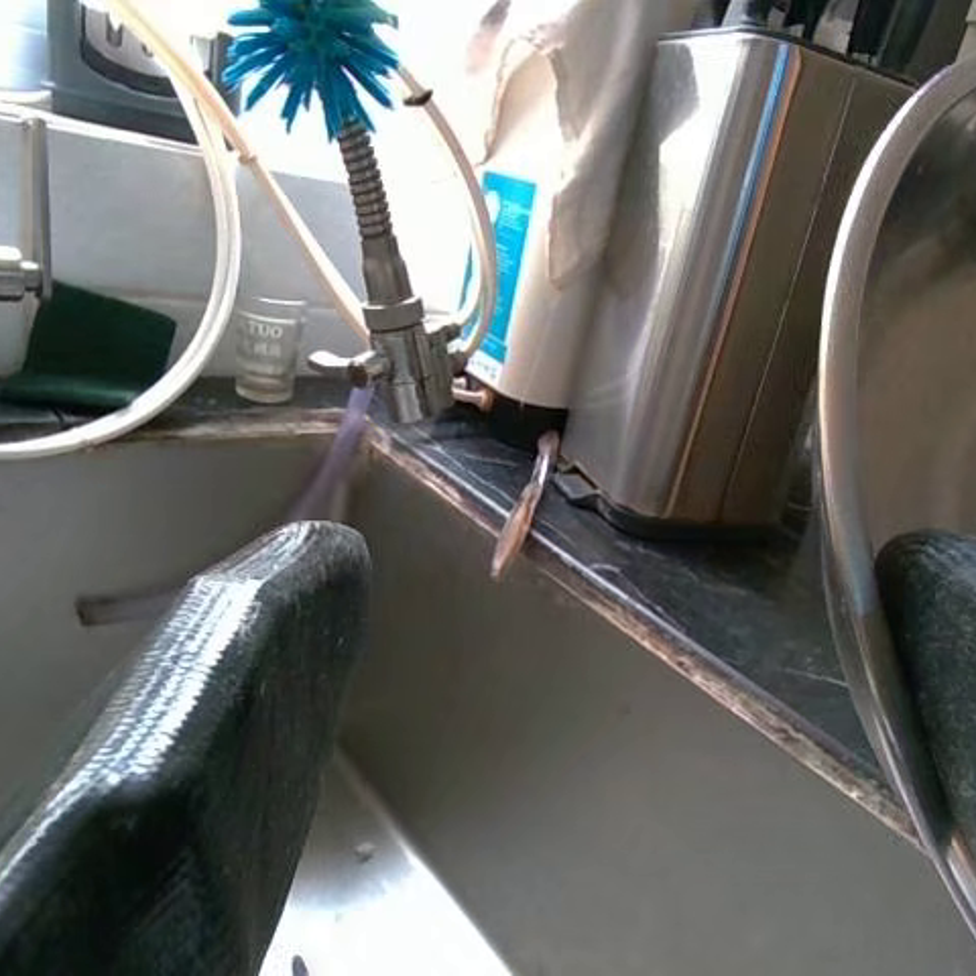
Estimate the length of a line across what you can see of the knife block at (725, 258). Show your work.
Physical size ~ 23.1 cm
Endpoints: (644, 525), (792, 41)
Size in the image = sqrt((792 - 644)**2 + (525 - 41)**2) = 506 px
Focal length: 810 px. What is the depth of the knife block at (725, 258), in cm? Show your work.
Distance from the camera = focal length * physical size / size in the image = 810 * 23.1 / 506 = 37.0 cm
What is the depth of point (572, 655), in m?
0.372
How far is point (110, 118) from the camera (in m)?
0.430
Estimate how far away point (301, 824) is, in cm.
8.0
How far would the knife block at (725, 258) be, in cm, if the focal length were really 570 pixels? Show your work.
Distance from the camera = focal length * physical size / size in the image = 570 * 23.1 / 506 = 26.0 cm
